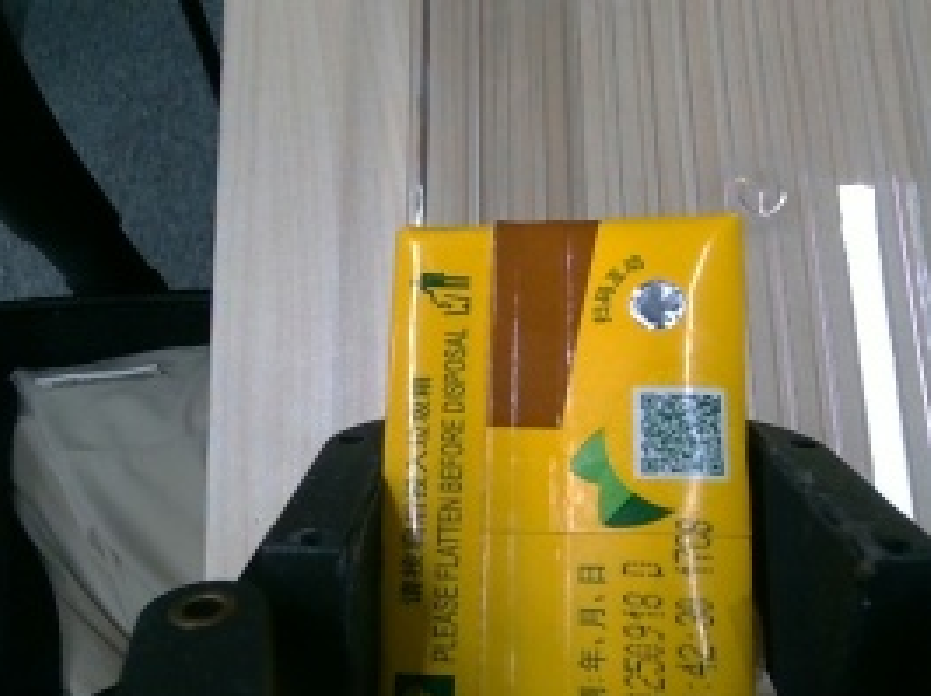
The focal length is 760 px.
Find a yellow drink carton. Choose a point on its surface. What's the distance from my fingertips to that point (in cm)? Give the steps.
Where the fingertips would meet: pixel (553, 464), depth ≈ 11.2 cm
Yellow drink carton: pixel (565, 435), depth ≈ 6.9 cm
Ahead = object depth - fingertip depth = 6.9 - 11.2 = -4.3 cm
Right of the fingertips ≈ -0.2 cm
Down from the fingertips ≈ -0.5 cm
Straight-line distance = √(ahead² + right² + down²) = √((-4.3)² + (-0.2)² + (-0.5)²) = 4.3 cm
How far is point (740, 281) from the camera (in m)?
0.07
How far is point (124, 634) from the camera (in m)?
0.29
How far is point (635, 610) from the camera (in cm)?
6.5
